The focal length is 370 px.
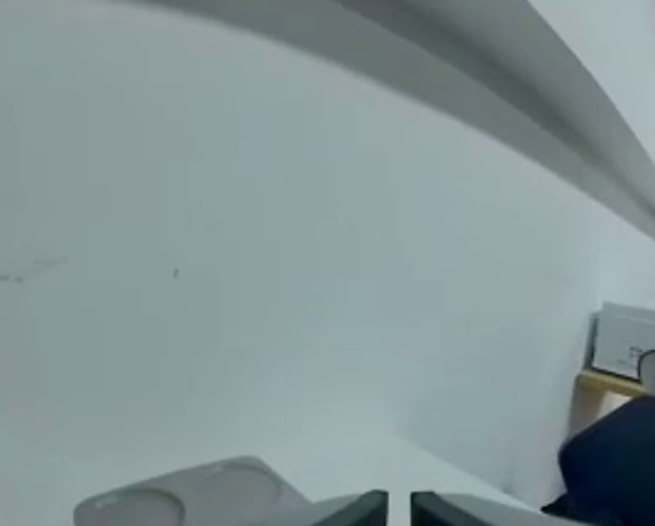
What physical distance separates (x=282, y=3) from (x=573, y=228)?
918 millimetres

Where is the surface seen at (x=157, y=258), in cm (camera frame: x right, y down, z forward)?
(-17.7, -0.8, 37.8)

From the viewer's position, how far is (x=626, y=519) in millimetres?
475

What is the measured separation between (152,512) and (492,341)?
679mm

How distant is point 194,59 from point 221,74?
0.033m

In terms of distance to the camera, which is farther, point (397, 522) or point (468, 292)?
point (468, 292)

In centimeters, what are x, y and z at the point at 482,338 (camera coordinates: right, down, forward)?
(31.6, 15.1, 69.7)

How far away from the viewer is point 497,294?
0.714m

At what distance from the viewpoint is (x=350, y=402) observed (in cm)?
52.1

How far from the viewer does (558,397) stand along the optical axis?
0.966 metres

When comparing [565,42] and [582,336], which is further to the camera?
[582,336]

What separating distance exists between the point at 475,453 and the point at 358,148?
0.699m

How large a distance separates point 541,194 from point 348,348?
0.623 meters

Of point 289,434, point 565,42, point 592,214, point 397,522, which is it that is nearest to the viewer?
point 397,522

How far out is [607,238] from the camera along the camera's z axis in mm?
1093

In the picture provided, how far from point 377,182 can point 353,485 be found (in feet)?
1.390

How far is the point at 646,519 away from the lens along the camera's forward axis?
434 millimetres

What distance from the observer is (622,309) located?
970mm

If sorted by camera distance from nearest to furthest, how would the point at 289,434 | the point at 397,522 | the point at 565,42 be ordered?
the point at 397,522, the point at 289,434, the point at 565,42

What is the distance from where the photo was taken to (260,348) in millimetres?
443

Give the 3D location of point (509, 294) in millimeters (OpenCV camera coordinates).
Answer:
(395, 63, 740)

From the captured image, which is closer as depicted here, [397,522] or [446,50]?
[397,522]

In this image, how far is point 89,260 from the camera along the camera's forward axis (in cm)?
34.2
